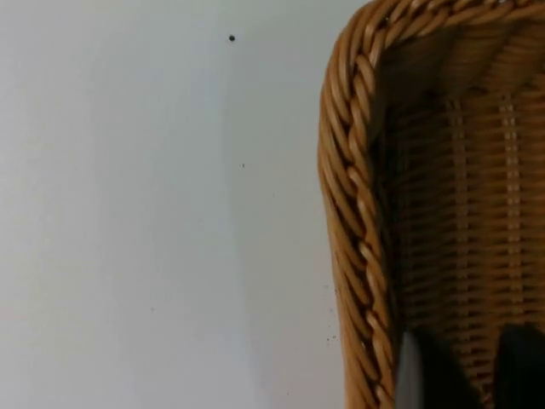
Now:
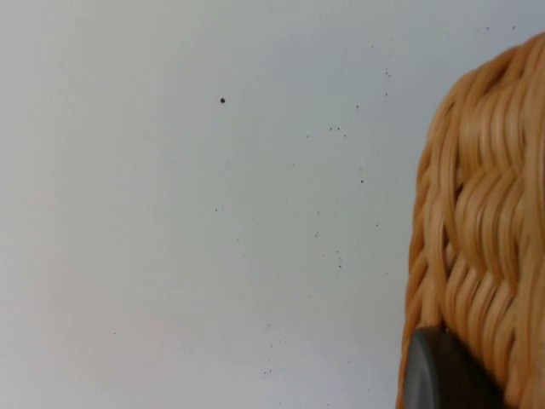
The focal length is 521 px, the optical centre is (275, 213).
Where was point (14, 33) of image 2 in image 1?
out of view
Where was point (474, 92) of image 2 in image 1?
moved
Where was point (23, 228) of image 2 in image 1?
[42, 202]
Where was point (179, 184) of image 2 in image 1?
[204, 131]
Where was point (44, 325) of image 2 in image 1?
[82, 301]
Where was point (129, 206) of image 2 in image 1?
[150, 164]
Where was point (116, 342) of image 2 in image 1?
[160, 314]
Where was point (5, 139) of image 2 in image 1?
[7, 107]
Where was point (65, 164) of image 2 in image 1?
[73, 125]
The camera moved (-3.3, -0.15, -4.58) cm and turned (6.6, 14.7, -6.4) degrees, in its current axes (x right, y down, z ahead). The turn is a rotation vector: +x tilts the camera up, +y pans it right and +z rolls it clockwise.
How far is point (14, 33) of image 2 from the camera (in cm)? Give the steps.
Same point in image 1: out of view, so can't triangulate
Depth by eye ≈ 21.7 cm
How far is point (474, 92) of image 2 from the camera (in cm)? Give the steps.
Same point in image 1: it moved, so can't triangulate
Depth by eye ≈ 9.8 cm
